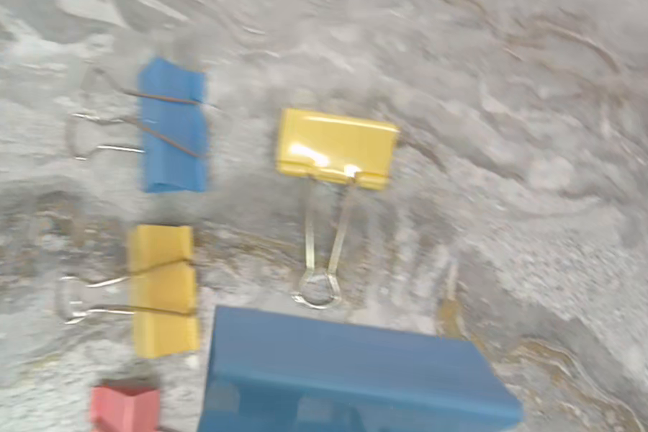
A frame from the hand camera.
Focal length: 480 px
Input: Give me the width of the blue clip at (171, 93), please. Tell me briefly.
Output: Something like 2.8 cm.
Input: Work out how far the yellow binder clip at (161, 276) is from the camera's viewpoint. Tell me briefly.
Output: 20.2 cm.
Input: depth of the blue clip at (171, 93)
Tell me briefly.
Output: Close to 20.9 cm.
